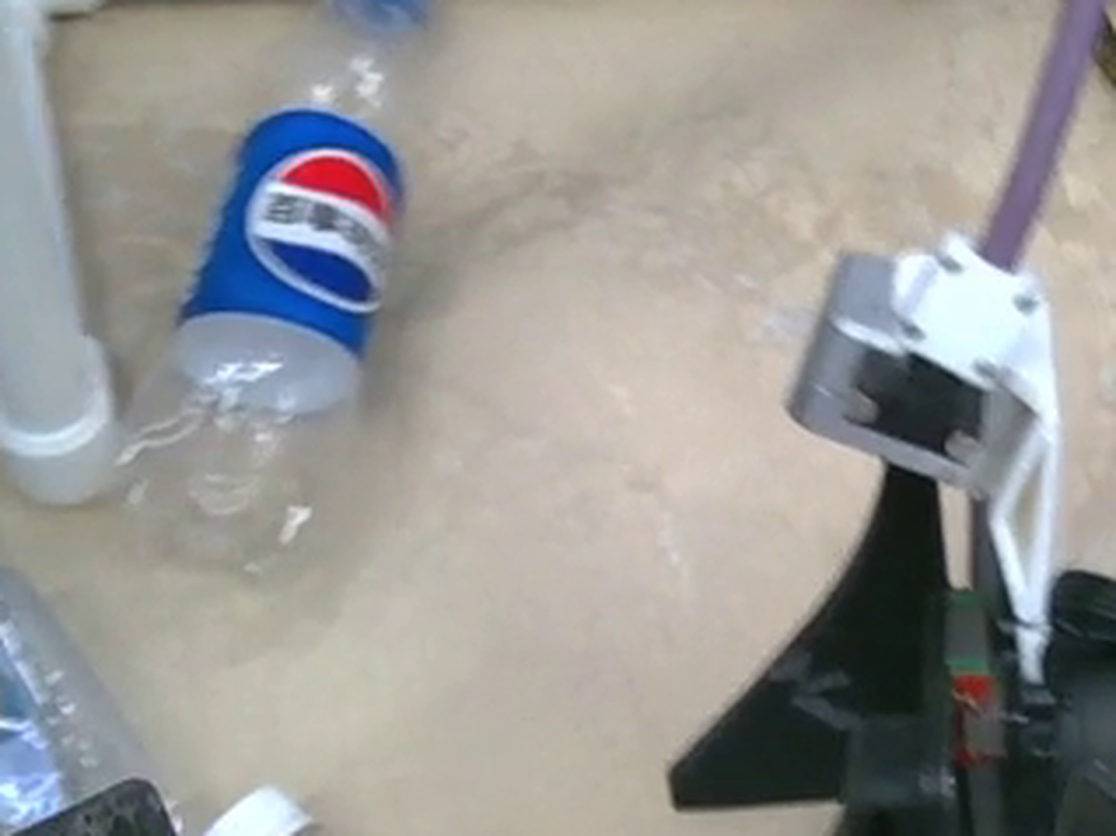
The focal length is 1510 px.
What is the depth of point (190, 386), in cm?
42.5
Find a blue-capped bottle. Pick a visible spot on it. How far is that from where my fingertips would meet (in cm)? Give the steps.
Where the fingertips would meet: at (645, 795), depth ≈ 14.8 cm
Blue-capped bottle: at (243, 438), depth ≈ 42.2 cm
Ahead = object depth − fingertip depth = 42.2 − 14.8 = 27.4 cm
Right of the fingertips ≈ -12.8 cm
Down from the fingertips ≈ -5.5 cm
Distance = √(ahead² + right² + down²) = √(27.4² + (-12.8)² + (-5.5)²) = 30.7 cm
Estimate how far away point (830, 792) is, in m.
0.371
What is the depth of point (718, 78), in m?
0.587
